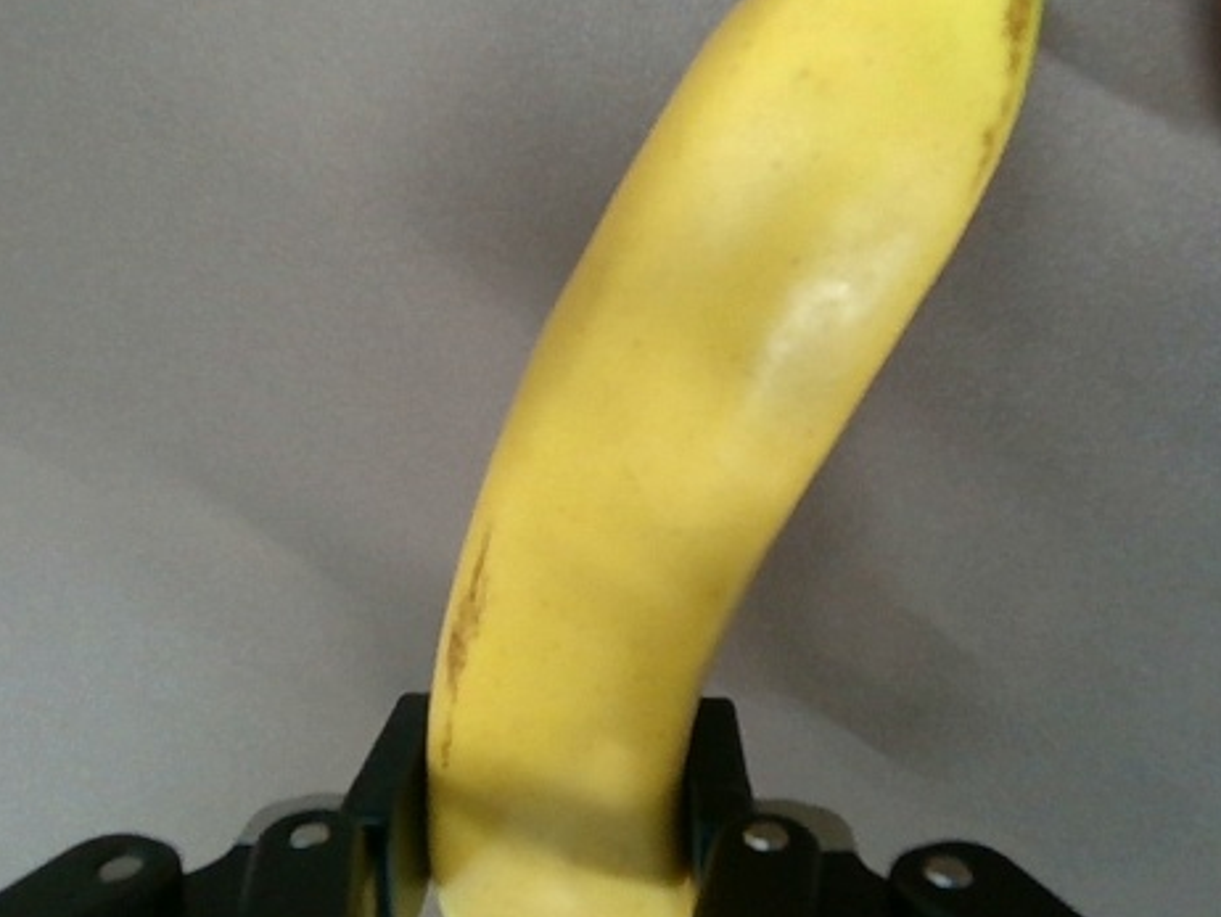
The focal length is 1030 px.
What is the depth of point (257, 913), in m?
0.099
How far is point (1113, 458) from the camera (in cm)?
16.5
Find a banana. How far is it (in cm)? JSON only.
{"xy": [791, 207], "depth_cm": 10.0}
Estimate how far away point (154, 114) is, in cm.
17.2
